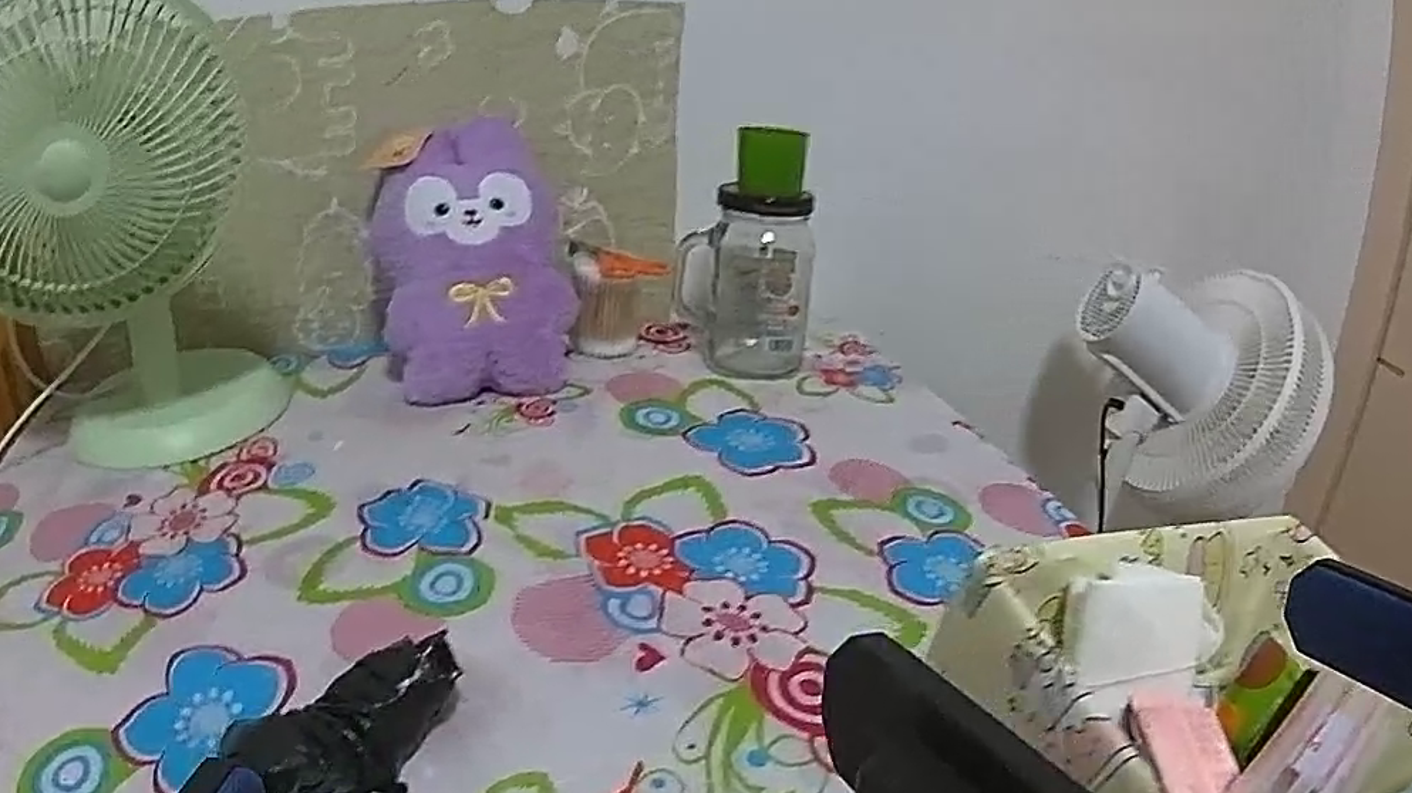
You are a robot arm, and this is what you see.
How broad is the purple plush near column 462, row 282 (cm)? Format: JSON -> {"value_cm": 13.0}
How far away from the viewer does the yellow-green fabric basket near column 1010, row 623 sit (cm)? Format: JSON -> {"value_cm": 25.5}
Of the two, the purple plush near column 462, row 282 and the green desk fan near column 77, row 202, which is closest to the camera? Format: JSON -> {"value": "green desk fan"}
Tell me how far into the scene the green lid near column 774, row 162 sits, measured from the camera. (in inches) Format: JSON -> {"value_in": 22.8}
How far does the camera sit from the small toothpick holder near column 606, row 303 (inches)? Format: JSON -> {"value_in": 26.1}
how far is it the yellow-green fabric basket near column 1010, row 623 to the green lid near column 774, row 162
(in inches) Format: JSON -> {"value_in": 17.2}
